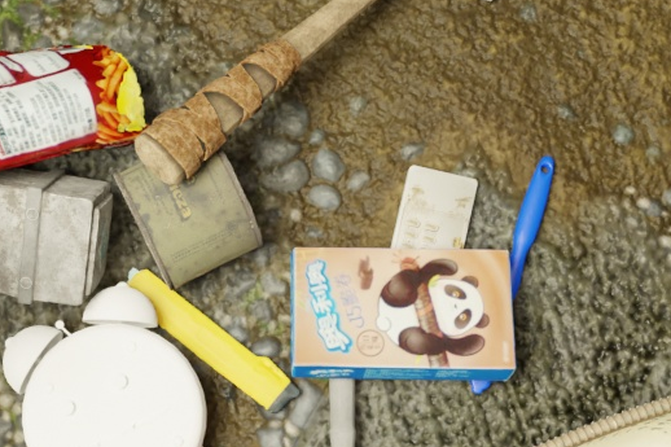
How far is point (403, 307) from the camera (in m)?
0.806
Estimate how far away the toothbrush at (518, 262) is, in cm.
85.6
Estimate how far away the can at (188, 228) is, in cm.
82.6
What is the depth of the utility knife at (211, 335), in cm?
85.5
